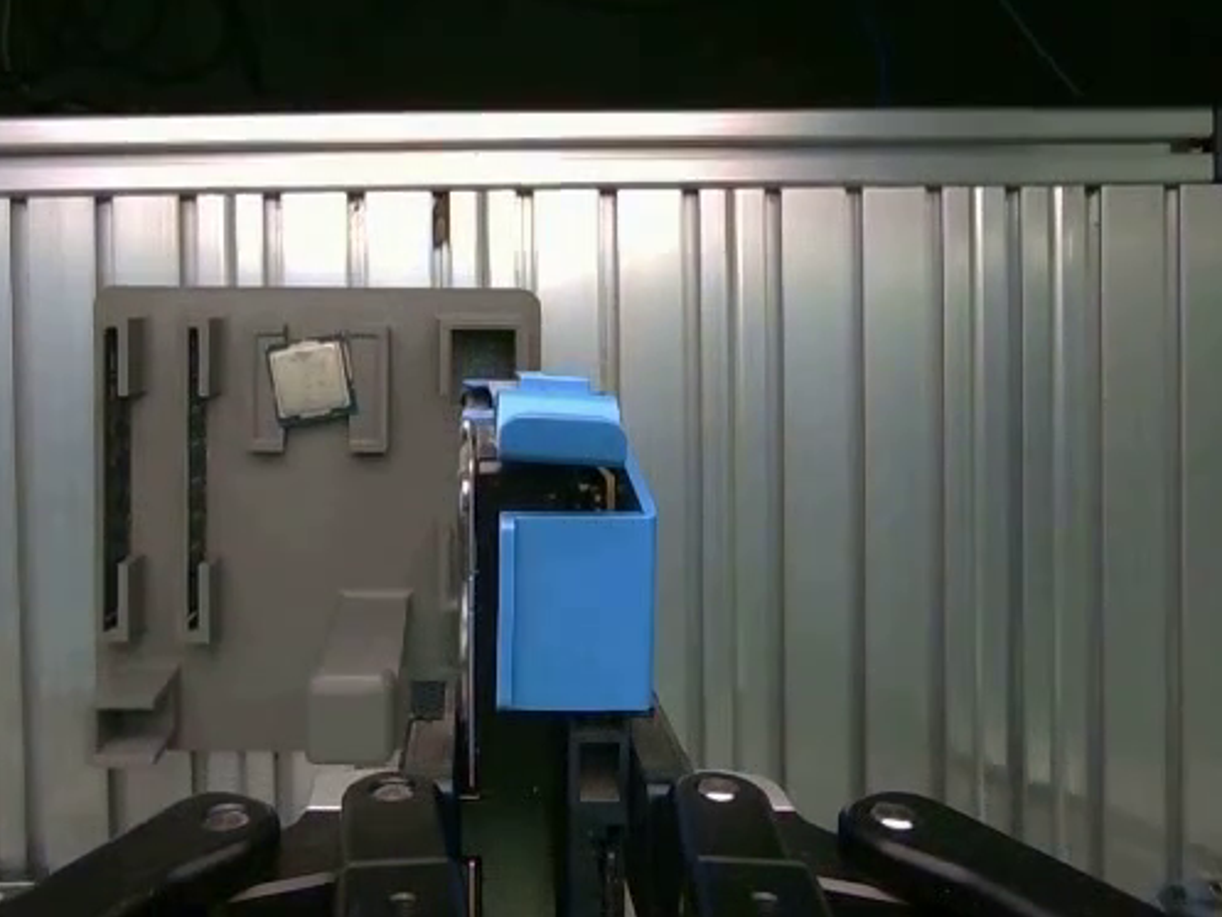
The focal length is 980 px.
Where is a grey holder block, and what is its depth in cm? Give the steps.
Pixel: (360, 682)
Edges: (316, 675), (404, 678)
Span in pixels = sqrt((404 - 316)^2 + (678 - 675)^2) = 88 px
Real span ≈ 3.0 cm
Distance = focal length * real span / span in pixels = 980 * 3.0 / 88 = 33.4 cm
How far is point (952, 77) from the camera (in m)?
1.272
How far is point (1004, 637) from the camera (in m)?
0.472
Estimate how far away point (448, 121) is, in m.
0.463
